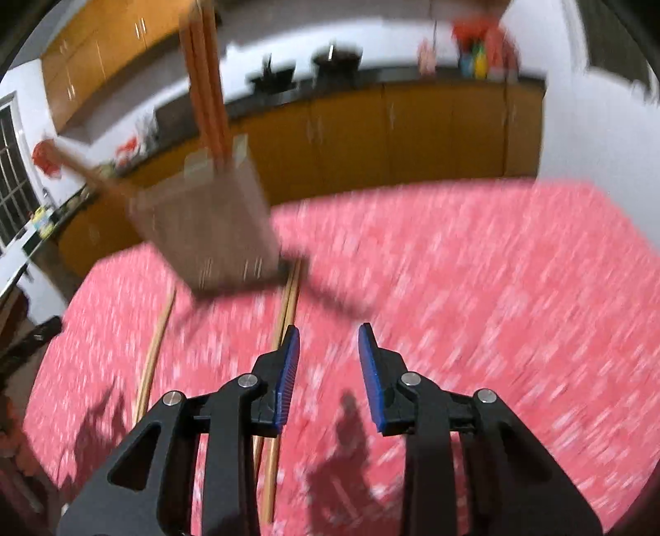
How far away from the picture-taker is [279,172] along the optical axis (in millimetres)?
1327

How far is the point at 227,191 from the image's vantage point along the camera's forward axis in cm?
19.0

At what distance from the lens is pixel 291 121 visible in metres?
1.138

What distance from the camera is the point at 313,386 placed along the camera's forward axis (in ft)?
0.620

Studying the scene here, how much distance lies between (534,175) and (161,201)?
2.104 m

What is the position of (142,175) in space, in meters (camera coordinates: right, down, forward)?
(-1.175, -0.581, 1.206)

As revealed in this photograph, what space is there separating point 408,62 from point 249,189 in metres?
1.886

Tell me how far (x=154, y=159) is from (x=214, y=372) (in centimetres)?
152.9

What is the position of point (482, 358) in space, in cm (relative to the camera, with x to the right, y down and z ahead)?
(12.5, 7.5, 17.2)

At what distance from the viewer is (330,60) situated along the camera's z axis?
1073 mm

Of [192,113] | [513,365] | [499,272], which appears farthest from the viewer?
[192,113]

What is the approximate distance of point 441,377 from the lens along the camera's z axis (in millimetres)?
172

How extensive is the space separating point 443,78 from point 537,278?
4.410ft

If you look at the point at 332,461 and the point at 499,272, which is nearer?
the point at 332,461

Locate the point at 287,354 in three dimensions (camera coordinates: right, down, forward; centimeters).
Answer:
(-1.7, 3.5, 9.9)

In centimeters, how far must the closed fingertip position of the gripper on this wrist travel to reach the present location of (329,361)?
8.6

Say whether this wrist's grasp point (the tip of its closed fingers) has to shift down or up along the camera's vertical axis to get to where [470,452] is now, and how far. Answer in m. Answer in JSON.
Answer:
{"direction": "down", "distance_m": 0.020}

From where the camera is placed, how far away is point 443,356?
18.4 centimetres

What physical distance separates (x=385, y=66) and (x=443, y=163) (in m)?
0.842

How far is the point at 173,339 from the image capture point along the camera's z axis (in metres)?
0.250

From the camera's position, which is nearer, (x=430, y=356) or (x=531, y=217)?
(x=430, y=356)

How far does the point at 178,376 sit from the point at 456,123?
1.575 meters

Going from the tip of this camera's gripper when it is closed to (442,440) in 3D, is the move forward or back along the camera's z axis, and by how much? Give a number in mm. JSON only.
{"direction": "back", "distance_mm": 78}

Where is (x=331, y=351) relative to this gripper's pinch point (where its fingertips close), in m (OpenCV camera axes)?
(0.000, 0.036, 0.081)

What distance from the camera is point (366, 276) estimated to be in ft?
0.878

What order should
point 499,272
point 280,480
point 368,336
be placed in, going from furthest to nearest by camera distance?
point 499,272 > point 280,480 > point 368,336

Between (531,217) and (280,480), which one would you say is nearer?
(280,480)
